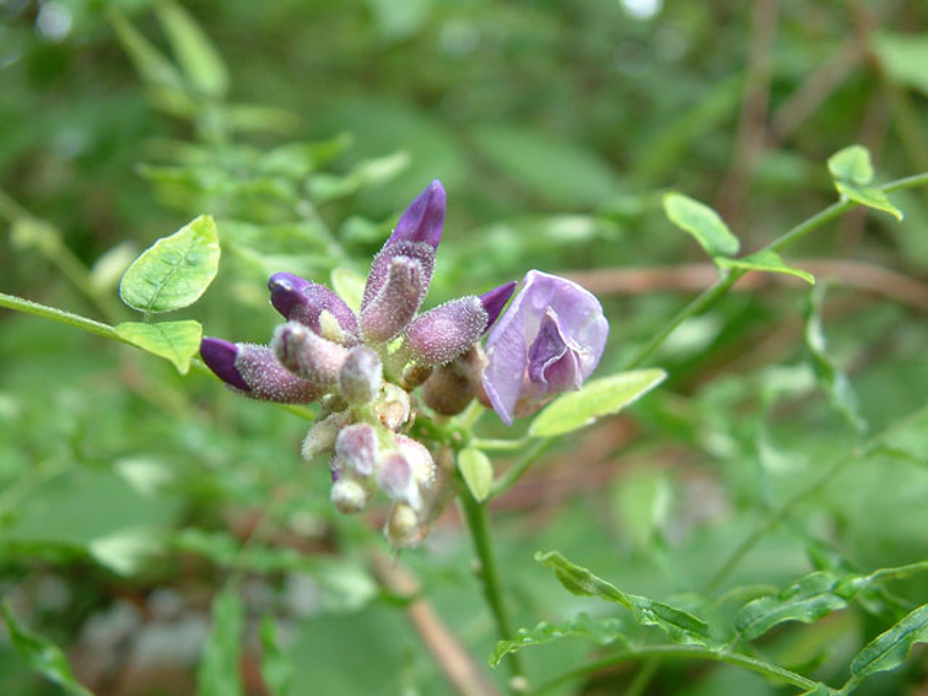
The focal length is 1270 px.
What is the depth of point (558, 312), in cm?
19.3
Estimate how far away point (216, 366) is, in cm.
18.0
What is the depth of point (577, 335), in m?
0.195
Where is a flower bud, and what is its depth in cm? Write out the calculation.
Pixel: (255, 371)
Edges: (200, 347), (315, 399)
Size in pixels = sqrt((315 - 200)^2 + (399 - 347)^2) = 126 px
Actual size ≈ 1.8 cm
Depth = focal length * actual size / size in pixels = 1270 * 1.8 / 126 = 18.1 cm
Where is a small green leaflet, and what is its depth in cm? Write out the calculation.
Pixel: (630, 602)
Edges: (535, 557), (711, 640)
Size in pixels = sqrt((711 - 535)^2 + (640 - 557)^2) = 195 px
Actual size ≈ 2.6 cm
Depth = focal length * actual size / size in pixels = 1270 * 2.6 / 195 = 16.9 cm
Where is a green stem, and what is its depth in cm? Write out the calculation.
Pixel: (489, 569)
Edges: (466, 486), (518, 676)
Size in pixels = sqrt((518 - 466)^2 + (676 - 486)^2) = 197 px
Actual size ≈ 3.2 cm
Depth = focal length * actual size / size in pixels = 1270 * 3.2 / 197 = 20.6 cm
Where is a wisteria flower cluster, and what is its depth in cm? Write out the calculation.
Pixel: (409, 361)
Edges: (232, 387), (601, 312)
Size in pixels = sqrt((601 - 232)^2 + (387 - 312)^2) = 377 px
Actual size ≈ 5.5 cm
Depth = focal length * actual size / size in pixels = 1270 * 5.5 / 377 = 18.5 cm
